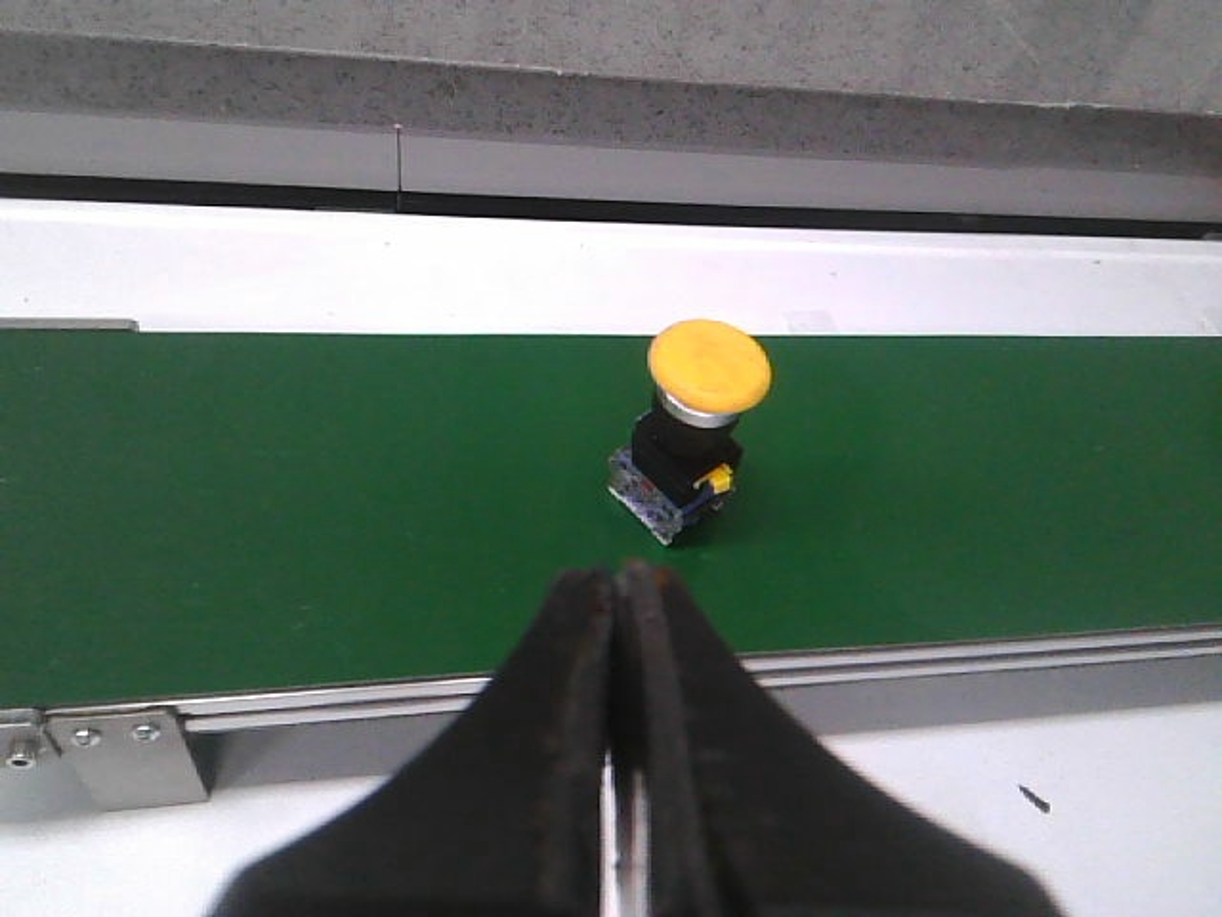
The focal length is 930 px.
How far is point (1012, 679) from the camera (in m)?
0.389
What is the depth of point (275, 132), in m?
0.483
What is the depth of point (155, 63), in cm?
43.9
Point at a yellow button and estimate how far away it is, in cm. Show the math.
Position in the image: (707, 363)
Edges: (650, 366), (770, 366)
Size in pixels = 770 − 650 = 120 px
Actual size ≈ 3.6 cm
Depth = focal length × actual size / size in pixels = 930 × 3.6 / 120 = 27.9 cm
